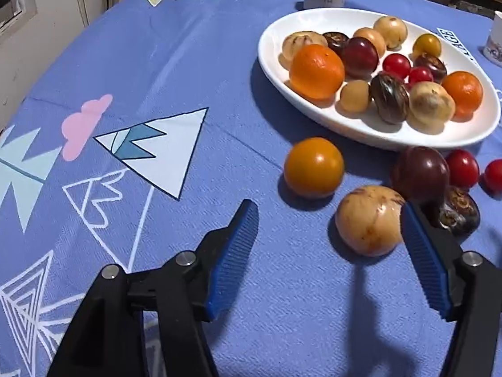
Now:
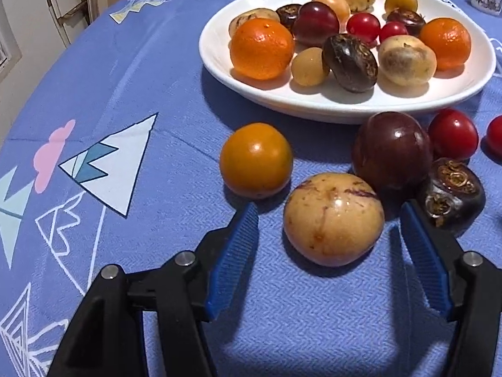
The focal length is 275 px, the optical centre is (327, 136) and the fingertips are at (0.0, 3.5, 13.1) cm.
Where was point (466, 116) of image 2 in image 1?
[472, 157]
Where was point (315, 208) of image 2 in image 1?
[370, 210]
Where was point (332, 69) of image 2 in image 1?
[376, 102]
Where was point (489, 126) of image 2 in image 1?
[488, 166]
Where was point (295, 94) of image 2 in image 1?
[341, 116]
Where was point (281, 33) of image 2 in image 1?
[336, 62]
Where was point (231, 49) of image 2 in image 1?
[289, 66]
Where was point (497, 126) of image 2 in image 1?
[494, 167]
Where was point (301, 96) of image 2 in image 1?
[347, 119]
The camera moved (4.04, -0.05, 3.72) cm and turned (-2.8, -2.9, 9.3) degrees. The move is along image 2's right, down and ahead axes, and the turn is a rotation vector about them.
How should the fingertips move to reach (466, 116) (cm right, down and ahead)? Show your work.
Match in image 1: (472, 157)
Lens distortion: too large to triangulate
Depth by eye ≈ 15.1 cm
Right of the camera ≈ 8.4 cm
Down from the camera ≈ -1.2 cm
From the fingertips = (right, down, depth) - fingertips = (8.4, -1.2, 15.1) - (0.0, 3.5, 13.1) = (8.4, -4.7, 2.0) cm
Is that point where the fingertips would close? no
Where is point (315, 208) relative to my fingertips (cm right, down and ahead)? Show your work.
Match in image 1: (370, 210)
Lens distortion: small
With the camera's turn undone = (370, 210) rotated by (2.8, 2.9, -9.3) degrees = (394, 188)
Disparity in x = 394 - 315 = 79 px
Pixels from centre = 394 - 327 = 67 px
Depth = (focal length × move right - pixels from centre × move ahead) / disparity = (275 × 4.04 - 67 × 3.72) / 79 = (1111 - 249.24) / 79 = 861.76 / 79 = 10.9 cm
Right of the camera = (x - centre x) × depth / focal length = (315 - 327) × 10.9 / 275 = -0.5 cm
Down from the camera = (y - centre y) × depth / focal length = (208 - 136) × 10.9 / 275 = 2.9 cm
From the fingertips = (right, down, depth) - fingertips = (-0.5, 2.9, 10.9) - (0.0, 3.5, 13.1) = (-0.5, -0.6, -2.2) cm
Is that point where the fingertips would close? maybe
